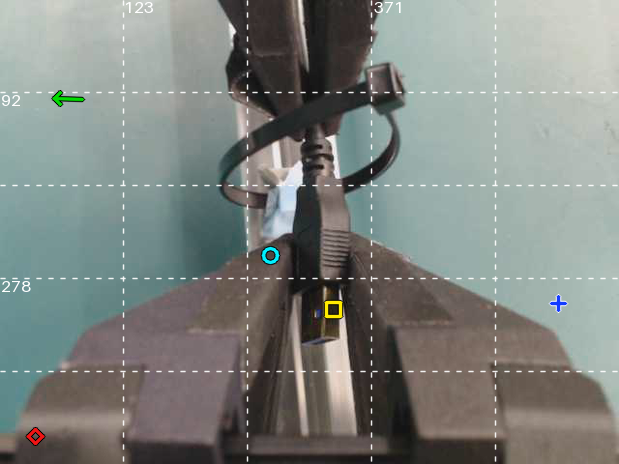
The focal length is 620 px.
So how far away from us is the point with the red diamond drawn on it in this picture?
5.4cm

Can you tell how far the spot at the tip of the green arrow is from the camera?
21.4cm

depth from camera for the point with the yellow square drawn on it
11.5cm

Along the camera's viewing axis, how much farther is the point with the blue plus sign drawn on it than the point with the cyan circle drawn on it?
9.7cm

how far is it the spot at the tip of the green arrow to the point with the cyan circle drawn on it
14.4cm

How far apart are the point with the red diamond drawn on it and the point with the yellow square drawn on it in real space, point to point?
6.9cm

